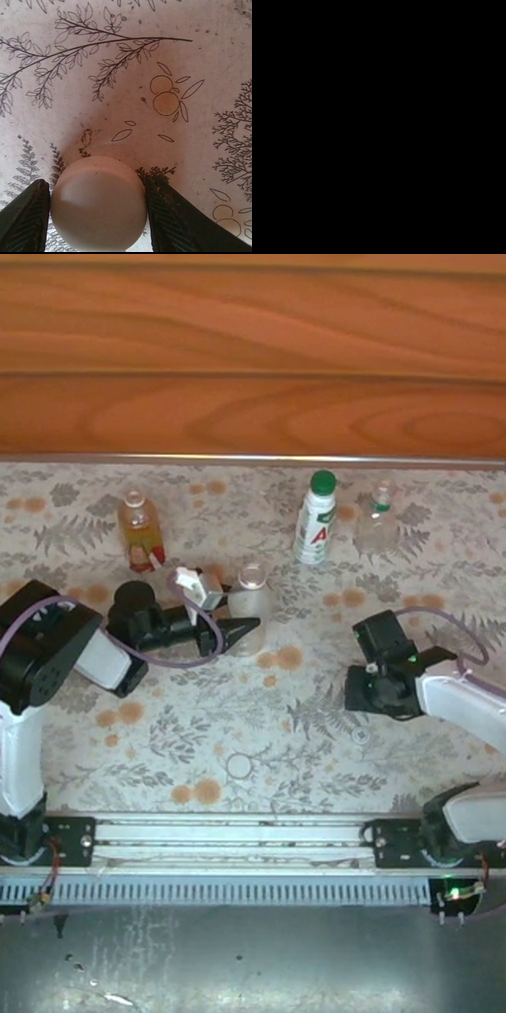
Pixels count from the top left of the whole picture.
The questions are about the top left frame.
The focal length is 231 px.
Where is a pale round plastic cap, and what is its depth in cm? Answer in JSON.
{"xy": [98, 205], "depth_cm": 8.7}
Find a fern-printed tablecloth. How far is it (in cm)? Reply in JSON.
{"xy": [81, 57], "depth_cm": 9.3}
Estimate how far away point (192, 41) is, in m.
0.087
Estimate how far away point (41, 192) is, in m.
0.083
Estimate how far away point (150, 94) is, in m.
0.092
